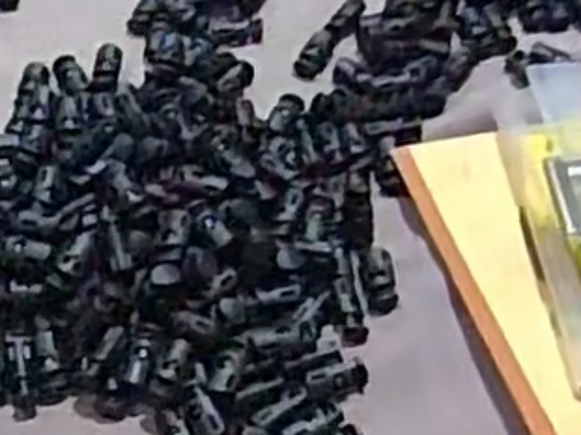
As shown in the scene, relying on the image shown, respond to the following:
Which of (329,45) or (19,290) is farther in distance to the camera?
(329,45)

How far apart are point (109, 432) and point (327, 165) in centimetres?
16.8

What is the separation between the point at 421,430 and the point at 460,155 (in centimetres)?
14.0

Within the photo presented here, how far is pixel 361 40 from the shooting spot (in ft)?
1.828

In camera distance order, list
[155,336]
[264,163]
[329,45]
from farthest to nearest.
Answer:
[329,45] → [264,163] → [155,336]

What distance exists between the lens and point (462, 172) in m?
0.510

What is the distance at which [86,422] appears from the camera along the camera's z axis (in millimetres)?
419

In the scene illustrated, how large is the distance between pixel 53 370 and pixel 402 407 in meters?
0.144

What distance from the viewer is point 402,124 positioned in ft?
1.726

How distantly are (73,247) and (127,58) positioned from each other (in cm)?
13.7

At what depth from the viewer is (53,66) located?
53.2 centimetres

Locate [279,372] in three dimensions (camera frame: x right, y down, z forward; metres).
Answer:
(-0.005, 0.063, 0.430)

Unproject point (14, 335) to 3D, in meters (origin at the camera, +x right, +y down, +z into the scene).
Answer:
(-0.114, 0.048, 0.426)

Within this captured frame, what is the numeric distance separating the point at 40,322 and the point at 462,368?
176 mm

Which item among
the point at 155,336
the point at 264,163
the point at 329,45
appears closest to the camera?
the point at 155,336

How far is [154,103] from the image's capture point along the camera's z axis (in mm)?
504

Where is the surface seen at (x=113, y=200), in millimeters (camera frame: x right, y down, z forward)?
(-77, -7, 456)

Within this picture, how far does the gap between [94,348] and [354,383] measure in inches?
4.20

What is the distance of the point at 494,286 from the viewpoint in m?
0.470

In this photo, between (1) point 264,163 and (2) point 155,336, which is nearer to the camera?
(2) point 155,336

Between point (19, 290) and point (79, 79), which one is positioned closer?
point (19, 290)

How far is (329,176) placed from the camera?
0.502 meters

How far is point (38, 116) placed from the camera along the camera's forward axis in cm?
50.0
